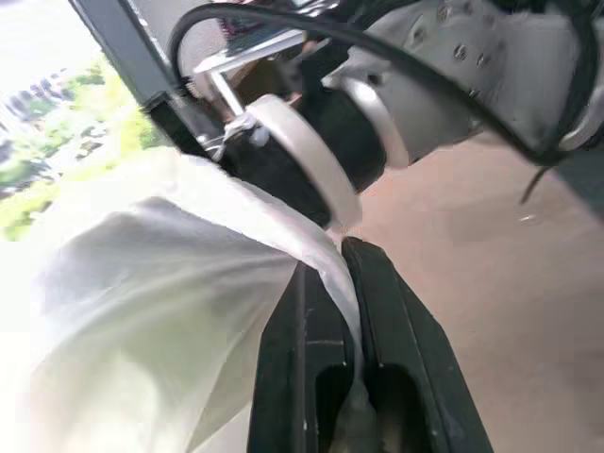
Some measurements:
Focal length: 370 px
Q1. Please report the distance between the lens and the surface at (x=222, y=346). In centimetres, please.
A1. Estimated at 10.2 centimetres.

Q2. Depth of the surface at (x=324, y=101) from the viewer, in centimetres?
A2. I'd say 14.4 centimetres.

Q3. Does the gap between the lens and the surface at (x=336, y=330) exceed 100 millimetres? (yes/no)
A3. No.

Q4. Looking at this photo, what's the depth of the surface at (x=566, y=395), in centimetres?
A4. Close to 19.9 centimetres.

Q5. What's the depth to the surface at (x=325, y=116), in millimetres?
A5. 141 millimetres from the camera.

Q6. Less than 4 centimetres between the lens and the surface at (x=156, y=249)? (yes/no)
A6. No.

